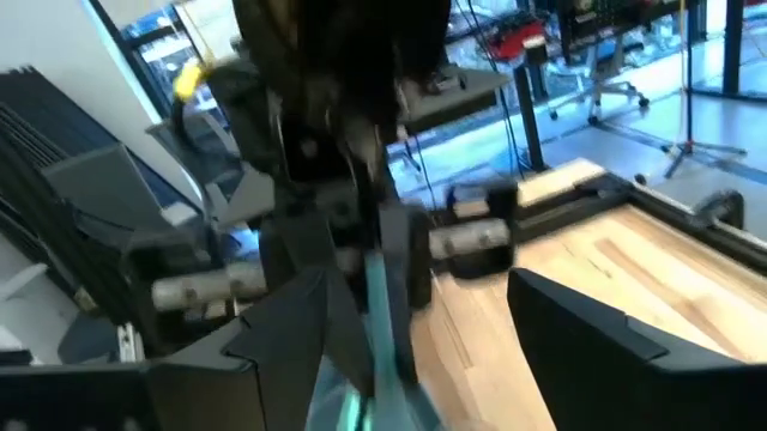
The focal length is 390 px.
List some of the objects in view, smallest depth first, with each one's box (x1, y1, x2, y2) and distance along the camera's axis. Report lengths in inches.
black tripod: [662, 25, 747, 178], 85.9 in
red bag: [489, 22, 544, 61], 89.4 in
office chair: [549, 35, 650, 125], 113.8 in

